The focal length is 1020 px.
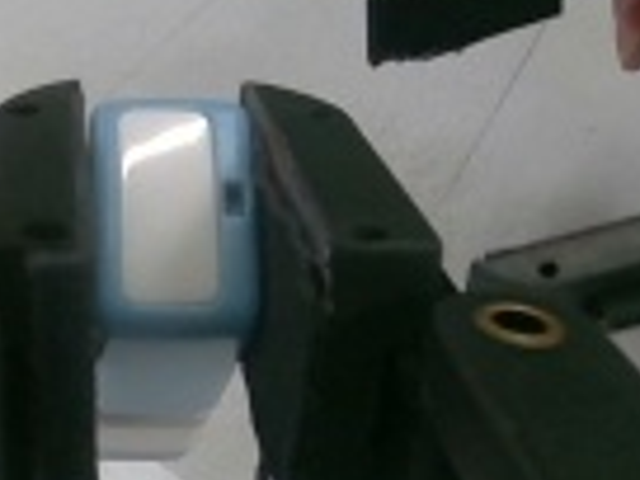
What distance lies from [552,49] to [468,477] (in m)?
0.323

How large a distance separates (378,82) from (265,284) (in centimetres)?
23.6

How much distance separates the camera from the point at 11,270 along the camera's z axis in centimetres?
8.2

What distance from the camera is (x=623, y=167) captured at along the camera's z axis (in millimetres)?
348

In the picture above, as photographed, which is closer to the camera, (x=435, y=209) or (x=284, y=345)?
(x=284, y=345)

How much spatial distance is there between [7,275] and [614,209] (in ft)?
0.894

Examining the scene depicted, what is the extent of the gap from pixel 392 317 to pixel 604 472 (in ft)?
0.084

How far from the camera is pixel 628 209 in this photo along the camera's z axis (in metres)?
0.334

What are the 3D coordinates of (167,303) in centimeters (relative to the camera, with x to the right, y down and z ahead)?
(-1.5, 0.6, 10.1)

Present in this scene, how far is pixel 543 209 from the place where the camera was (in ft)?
1.045

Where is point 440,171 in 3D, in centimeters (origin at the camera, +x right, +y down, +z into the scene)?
(3.3, -2.0, 31.2)

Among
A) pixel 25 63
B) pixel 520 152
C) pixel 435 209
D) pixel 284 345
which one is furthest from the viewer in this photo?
pixel 520 152

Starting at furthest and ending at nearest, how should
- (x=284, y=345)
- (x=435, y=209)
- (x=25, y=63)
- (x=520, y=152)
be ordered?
1. (x=520, y=152)
2. (x=435, y=209)
3. (x=25, y=63)
4. (x=284, y=345)

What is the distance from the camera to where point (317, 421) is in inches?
3.59

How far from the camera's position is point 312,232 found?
0.298ft

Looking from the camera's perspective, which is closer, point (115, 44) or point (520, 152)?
point (115, 44)

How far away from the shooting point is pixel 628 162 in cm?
35.2

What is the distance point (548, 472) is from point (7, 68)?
236 millimetres

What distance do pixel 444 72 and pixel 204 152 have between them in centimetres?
24.9

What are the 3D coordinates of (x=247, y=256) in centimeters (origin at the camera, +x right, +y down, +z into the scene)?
(-0.8, 0.2, 10.5)

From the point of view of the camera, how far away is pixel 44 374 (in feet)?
0.275

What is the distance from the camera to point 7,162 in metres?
0.095
